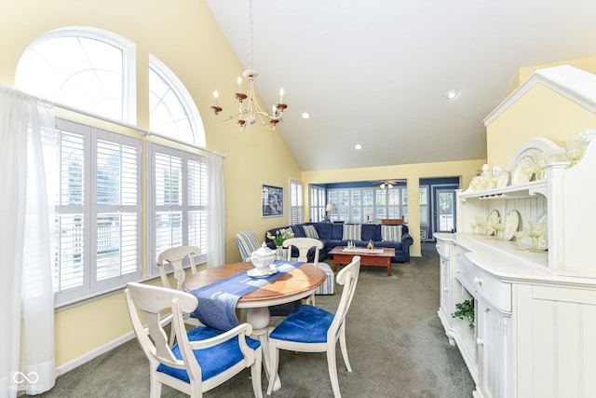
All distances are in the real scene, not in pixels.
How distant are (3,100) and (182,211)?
69.9 inches

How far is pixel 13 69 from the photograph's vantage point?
6.07 feet

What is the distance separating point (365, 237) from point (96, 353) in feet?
18.5

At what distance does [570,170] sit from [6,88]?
335 centimetres

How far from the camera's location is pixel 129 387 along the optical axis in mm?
1877

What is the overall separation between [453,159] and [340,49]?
4.17m

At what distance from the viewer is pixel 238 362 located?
1.48 m

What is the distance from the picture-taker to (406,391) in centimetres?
181

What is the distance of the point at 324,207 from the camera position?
9633 mm

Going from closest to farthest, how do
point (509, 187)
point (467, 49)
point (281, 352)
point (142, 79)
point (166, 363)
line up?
1. point (166, 363)
2. point (509, 187)
3. point (281, 352)
4. point (142, 79)
5. point (467, 49)

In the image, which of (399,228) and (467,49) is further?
(399,228)

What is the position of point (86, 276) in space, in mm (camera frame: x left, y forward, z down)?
(1844, 2225, 673)

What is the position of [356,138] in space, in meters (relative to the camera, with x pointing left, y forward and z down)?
(-1.34, 5.90, -1.40)

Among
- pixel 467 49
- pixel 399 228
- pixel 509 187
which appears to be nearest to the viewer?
pixel 509 187

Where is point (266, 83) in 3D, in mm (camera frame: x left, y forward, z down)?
(587, 4809, -2173)

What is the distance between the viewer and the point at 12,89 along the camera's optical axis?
1.77 meters

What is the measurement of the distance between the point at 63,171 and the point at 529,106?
393 centimetres

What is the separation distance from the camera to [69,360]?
2.11 m

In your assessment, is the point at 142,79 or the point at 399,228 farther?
the point at 399,228

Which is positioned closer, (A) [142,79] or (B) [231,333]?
(B) [231,333]

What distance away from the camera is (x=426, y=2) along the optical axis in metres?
3.18

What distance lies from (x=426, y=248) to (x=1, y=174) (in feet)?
28.6

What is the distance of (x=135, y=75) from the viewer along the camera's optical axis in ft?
8.89
